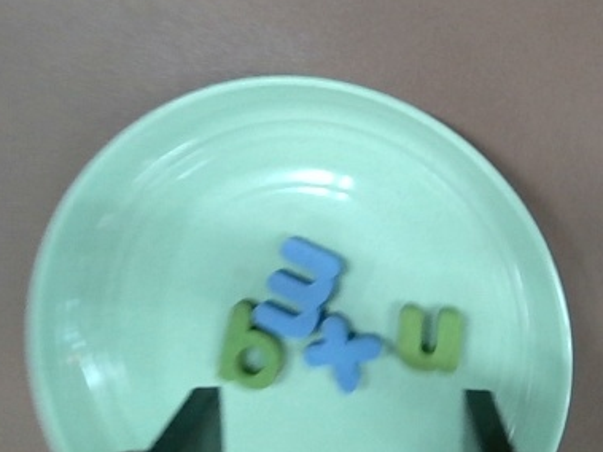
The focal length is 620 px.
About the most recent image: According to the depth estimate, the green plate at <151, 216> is 249 mm from the camera.
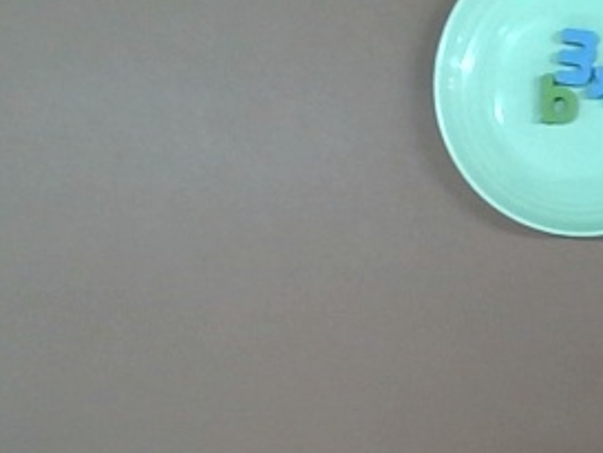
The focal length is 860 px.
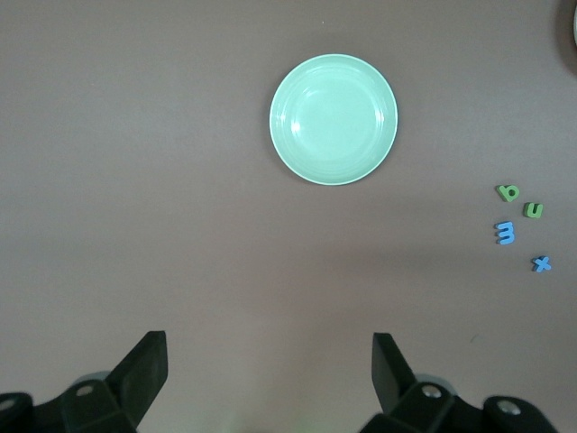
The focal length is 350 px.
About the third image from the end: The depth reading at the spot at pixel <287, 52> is 239 mm.
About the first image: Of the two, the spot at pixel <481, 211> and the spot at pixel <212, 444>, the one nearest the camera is the spot at pixel <212, 444>.
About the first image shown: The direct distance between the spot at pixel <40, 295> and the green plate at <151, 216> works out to 49 mm.
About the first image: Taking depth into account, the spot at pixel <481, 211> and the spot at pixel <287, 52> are 96 mm apart.
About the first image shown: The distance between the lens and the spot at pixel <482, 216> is 217 mm.
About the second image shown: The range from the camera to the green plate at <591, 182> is 579 mm.
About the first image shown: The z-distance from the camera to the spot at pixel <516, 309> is 218 mm.
